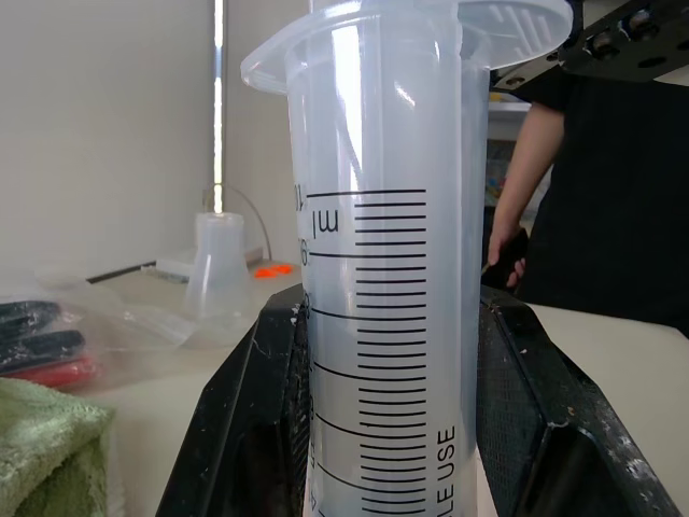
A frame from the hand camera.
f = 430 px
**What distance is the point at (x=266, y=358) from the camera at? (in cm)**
About 6.8cm.

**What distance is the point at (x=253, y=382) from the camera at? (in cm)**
About 6.4cm.

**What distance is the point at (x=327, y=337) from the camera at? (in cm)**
About 7.8cm.

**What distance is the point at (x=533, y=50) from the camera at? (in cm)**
About 7.7cm.

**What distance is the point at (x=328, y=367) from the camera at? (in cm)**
About 7.9cm.

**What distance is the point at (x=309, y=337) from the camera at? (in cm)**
About 8.3cm.

